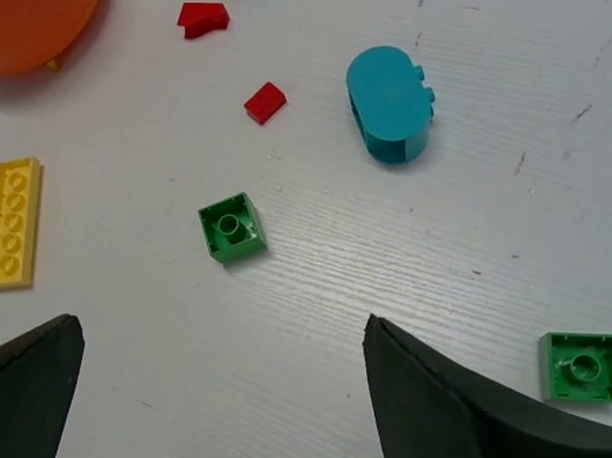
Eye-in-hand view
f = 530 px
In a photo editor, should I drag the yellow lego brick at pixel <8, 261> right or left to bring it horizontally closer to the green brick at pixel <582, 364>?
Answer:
right
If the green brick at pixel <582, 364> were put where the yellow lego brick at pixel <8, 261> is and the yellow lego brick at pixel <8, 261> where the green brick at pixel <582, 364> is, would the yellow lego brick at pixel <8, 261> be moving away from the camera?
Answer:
no
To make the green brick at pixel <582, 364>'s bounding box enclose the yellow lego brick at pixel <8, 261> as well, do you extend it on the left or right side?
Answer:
left
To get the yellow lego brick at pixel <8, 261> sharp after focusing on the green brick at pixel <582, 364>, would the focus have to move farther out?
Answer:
yes
